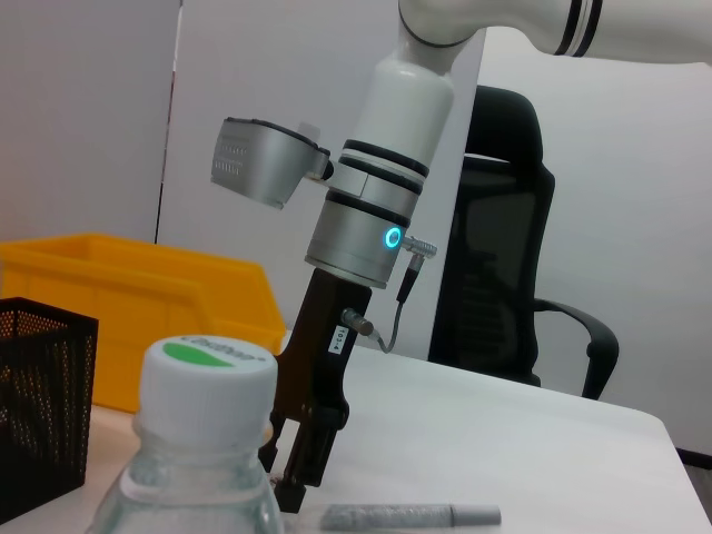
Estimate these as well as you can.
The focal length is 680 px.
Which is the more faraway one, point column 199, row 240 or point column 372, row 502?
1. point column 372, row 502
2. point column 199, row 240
2
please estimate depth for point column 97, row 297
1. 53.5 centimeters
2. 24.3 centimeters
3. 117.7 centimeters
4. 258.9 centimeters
1
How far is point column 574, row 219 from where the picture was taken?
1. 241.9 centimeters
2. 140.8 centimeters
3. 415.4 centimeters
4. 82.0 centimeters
1
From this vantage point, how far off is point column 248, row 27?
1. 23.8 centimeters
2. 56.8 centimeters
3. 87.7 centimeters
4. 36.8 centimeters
3
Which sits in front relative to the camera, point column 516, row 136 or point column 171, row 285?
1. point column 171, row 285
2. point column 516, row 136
1
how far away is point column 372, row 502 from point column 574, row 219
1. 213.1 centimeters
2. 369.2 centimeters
1
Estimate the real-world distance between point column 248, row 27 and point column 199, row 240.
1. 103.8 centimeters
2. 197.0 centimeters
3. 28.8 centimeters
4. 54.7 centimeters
3
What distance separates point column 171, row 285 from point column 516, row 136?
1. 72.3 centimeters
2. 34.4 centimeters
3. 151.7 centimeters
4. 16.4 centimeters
3
